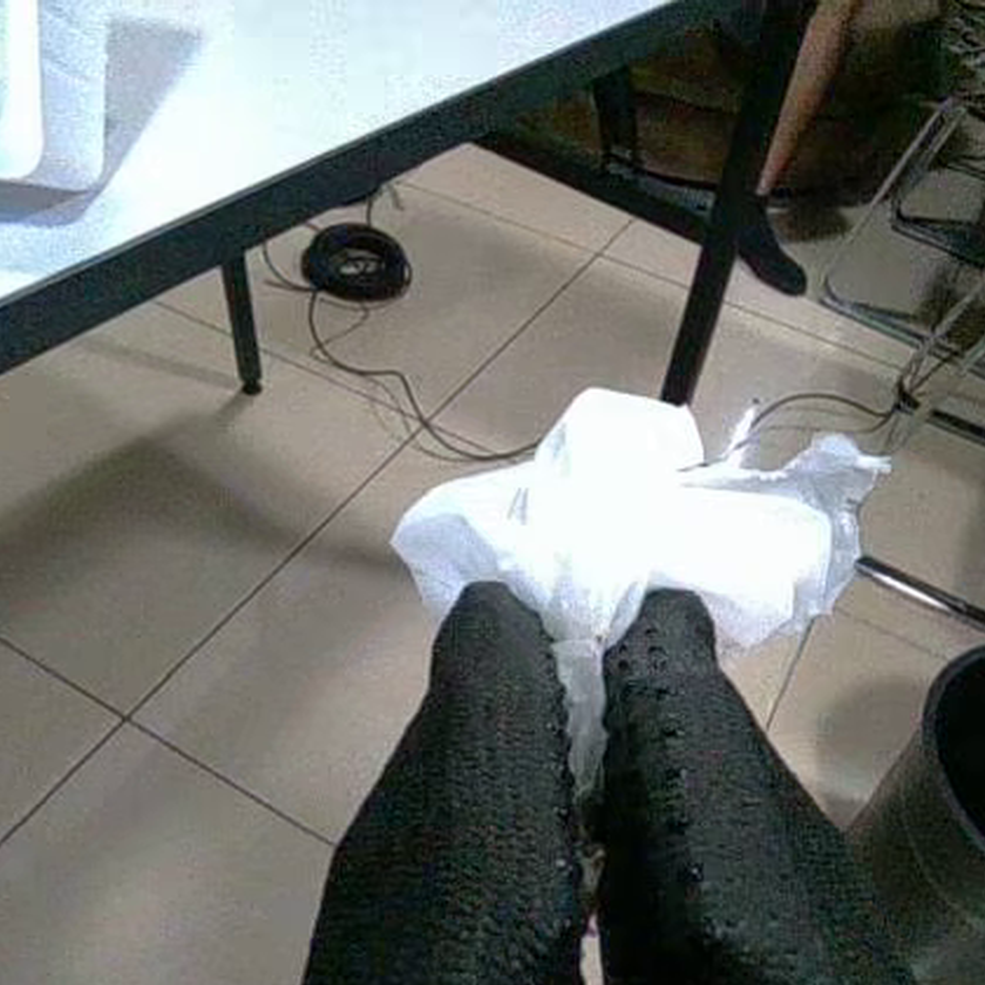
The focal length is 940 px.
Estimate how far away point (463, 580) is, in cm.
9.2
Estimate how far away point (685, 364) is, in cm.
79.4
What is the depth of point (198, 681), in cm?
92.7
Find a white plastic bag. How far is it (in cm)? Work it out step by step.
Position in the image: (620, 514)
Opposite edges: (565, 413), (743, 646)
Span in pixels = √((743 - 565)² + (646 - 413)²) = 293 px
Physical span ≈ 3.0 cm
Distance from the camera = focal length × physical span / span in pixels = 940 × 3.0 / 293 = 9.6 cm
